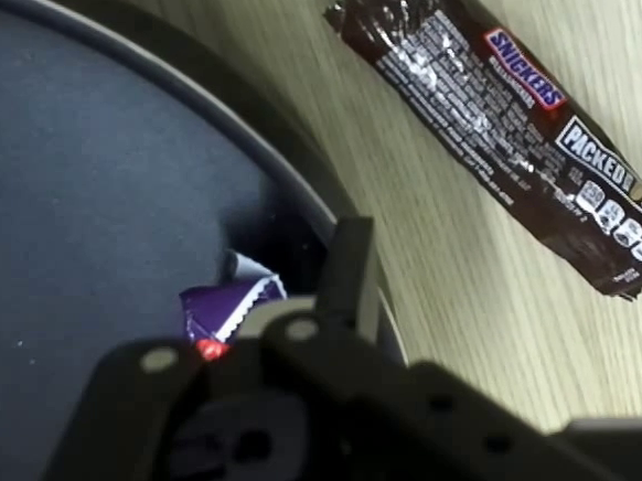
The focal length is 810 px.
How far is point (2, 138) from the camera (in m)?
0.252
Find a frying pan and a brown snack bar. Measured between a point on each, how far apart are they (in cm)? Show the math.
Frying pan: pixel (6, 170), depth ≈ 25.7 cm
Brown snack bar: pixel (471, 78), depth ≈ 22.1 cm
Offset across the image ≈ 15.0 cm
Depth offset = 25.7 − 22.1 = 3.6 cm
Total distance = √(offset across the image² + depth offset²) = √(15.0² + 3.6²) = 15.4 cm
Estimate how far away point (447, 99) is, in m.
0.223
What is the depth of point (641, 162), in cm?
26.0
